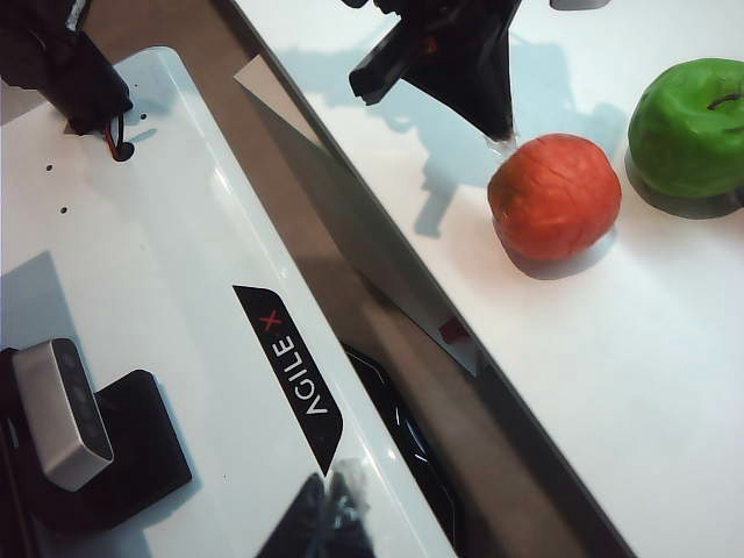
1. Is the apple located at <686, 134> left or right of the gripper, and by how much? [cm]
17.4 right
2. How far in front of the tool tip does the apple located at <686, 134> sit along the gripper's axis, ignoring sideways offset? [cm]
23.2
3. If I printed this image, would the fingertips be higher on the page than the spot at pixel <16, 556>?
yes
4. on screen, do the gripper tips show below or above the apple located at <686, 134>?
below
